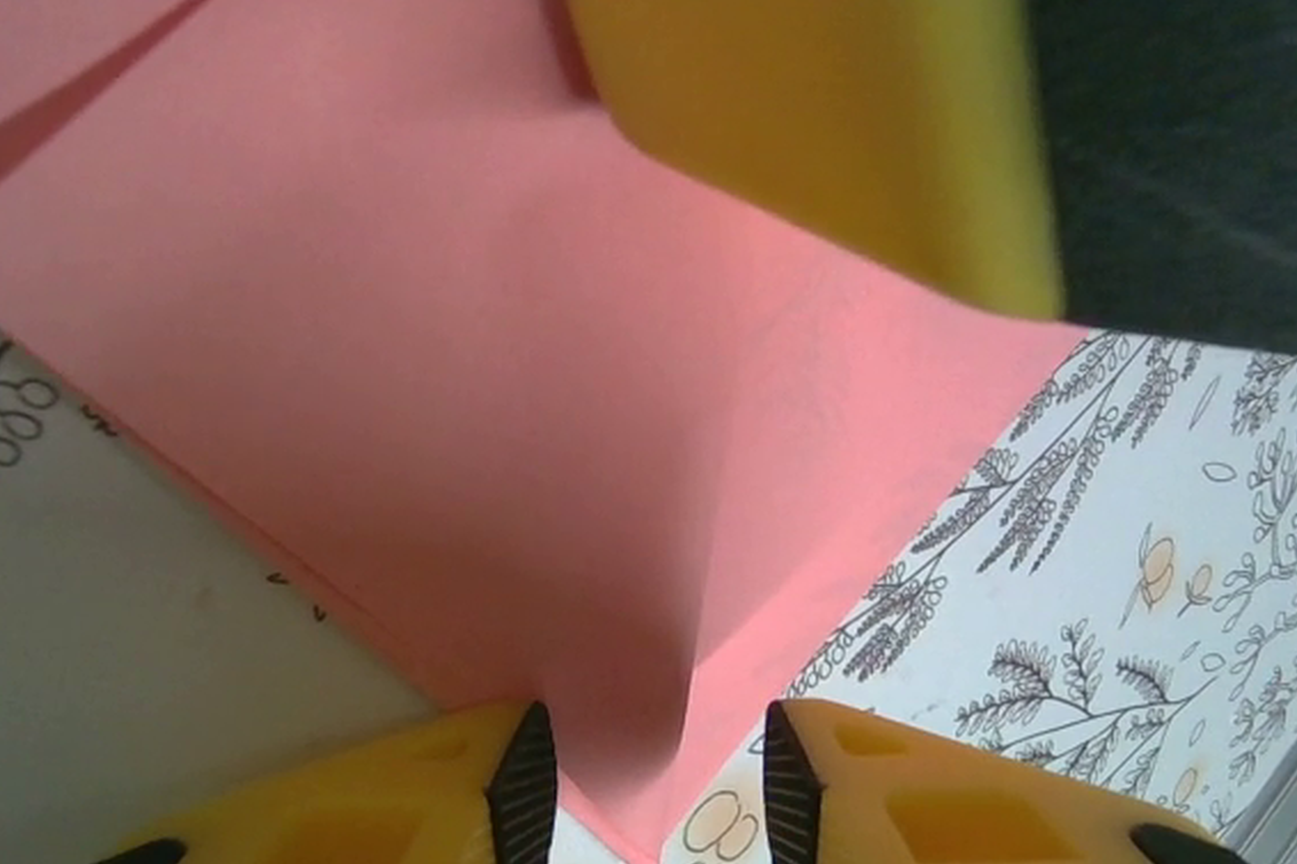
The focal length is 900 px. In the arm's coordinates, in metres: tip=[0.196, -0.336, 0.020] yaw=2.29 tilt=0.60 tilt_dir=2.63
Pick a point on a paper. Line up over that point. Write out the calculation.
Paper: pixel (592, 434)
Spot straight below the gripper: (620, 707)
Offset right in the picture ~ -0.003 m
Offset up in the picture ~ 0.033 m
Picture right, in the arm's axes = (cos(yaw), sin(yaw)) = (cos(2.29), sin(2.29)) = (-0.659, 0.752)
Picture up, in the arm's axes = (-sin(yaw), cos(yaw)) = (-0.752, -0.659)
Move = offset right * picture right + offset up * picture up = -0.003 * (-0.659, 0.752) + 0.033 * (-0.752, -0.659) = (-0.023, -0.024) m
Goal = tip + move = (0.196, -0.336) + (-0.023, -0.024) = (0.173, -0.360) m
Length of the move = sqrt((-0.023)**2 + (-0.024)**2) = 0.033 m
Lined up already (within 0.02 m)? 0.033 >= 0.02, so no
